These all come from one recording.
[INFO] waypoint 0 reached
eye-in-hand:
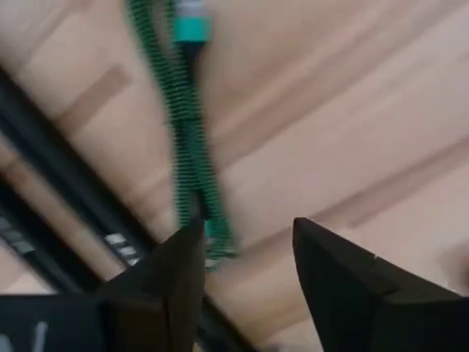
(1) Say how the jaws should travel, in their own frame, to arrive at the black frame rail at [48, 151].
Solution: Left by 104 mm / up by 12 mm / forward by 66 mm.
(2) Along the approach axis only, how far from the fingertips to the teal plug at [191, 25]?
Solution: 58 mm.
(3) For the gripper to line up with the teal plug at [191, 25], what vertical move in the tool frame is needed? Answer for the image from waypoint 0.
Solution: Up by 71 mm.
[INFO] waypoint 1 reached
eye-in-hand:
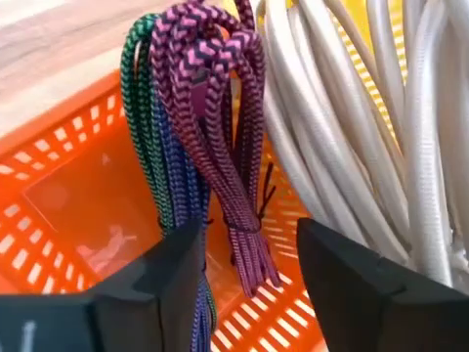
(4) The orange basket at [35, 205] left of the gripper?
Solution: Yes.
